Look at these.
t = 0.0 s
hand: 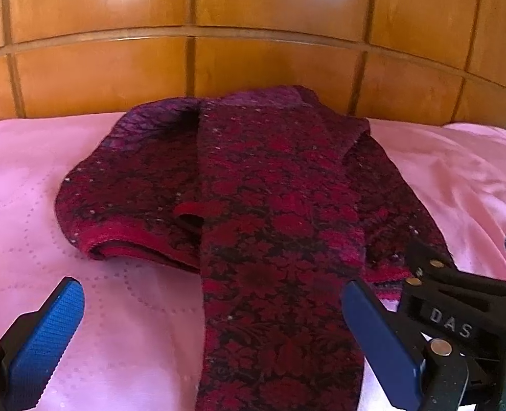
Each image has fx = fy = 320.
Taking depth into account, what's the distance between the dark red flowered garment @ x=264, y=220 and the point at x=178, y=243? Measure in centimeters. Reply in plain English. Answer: ~6.3 centimeters
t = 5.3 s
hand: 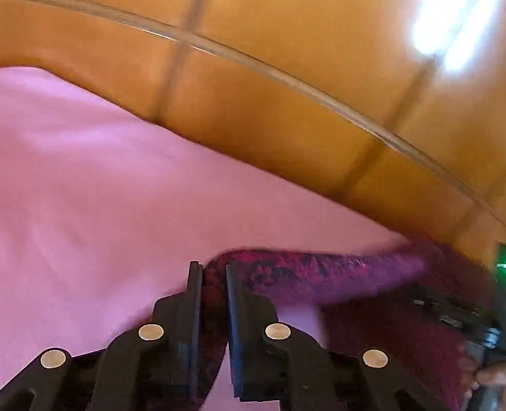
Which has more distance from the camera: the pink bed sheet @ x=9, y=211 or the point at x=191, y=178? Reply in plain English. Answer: The point at x=191, y=178 lies farther out.
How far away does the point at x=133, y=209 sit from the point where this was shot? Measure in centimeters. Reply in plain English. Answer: That's 32.6 centimeters.
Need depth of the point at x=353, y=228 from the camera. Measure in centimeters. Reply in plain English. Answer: The camera is 51.0 centimeters from the point at x=353, y=228.
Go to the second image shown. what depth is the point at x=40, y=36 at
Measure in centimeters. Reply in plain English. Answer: It's roughly 35.9 centimeters from the lens.
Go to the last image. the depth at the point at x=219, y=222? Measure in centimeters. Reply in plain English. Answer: 37.7 centimeters, roughly.
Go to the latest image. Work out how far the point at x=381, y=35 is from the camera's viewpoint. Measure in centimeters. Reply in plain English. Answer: The depth is 39.4 centimeters.
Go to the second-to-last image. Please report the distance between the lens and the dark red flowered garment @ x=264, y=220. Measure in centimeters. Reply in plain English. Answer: 21.7 centimeters.
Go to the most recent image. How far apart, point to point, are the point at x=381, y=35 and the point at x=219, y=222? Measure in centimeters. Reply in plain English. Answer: The distance is about 35.9 centimeters.
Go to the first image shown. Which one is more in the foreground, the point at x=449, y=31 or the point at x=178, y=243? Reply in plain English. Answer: I'd say the point at x=178, y=243.
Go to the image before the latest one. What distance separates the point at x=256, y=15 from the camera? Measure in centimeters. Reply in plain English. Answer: About 52.5 centimeters from the camera.
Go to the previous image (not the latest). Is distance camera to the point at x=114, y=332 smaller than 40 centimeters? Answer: Yes.
